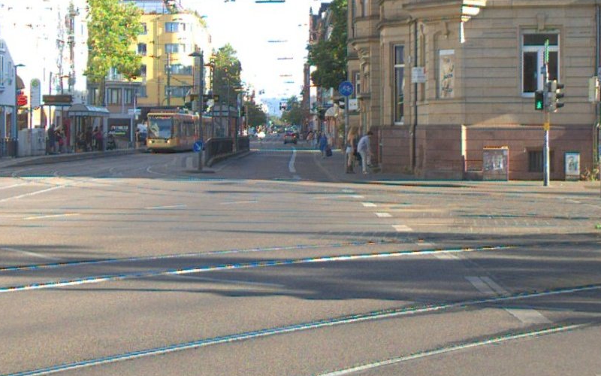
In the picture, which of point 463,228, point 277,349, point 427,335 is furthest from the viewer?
point 463,228

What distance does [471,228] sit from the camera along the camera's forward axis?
744 inches

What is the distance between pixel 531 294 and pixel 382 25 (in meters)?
35.6

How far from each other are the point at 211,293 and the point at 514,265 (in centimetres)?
373

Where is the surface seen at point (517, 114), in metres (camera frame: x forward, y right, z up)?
(39.09, 6.95, 2.25)

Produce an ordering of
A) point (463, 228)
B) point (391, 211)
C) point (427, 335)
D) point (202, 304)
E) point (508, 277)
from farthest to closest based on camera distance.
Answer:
point (391, 211) → point (463, 228) → point (508, 277) → point (202, 304) → point (427, 335)

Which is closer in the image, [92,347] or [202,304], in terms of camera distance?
[92,347]

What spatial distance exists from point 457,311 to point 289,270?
314 centimetres

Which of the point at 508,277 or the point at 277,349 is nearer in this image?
the point at 277,349

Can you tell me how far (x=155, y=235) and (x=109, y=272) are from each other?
410 centimetres

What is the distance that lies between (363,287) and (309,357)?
3.66m

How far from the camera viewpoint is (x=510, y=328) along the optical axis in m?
9.30

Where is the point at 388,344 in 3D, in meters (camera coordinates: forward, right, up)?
(8.71, 0.62, -1.05)

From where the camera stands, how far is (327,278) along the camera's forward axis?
12.3 metres

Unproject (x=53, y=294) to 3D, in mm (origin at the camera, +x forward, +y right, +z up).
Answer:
(11176, -2276, -936)

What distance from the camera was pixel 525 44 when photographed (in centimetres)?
3918

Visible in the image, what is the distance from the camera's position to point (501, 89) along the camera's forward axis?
3913 cm

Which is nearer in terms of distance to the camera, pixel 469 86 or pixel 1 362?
pixel 1 362

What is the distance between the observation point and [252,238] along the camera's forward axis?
55.2ft

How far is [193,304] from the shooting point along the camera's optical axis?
1052 centimetres

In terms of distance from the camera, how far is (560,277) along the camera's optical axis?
12443 millimetres

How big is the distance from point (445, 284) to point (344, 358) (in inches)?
157

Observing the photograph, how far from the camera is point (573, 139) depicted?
3883 centimetres
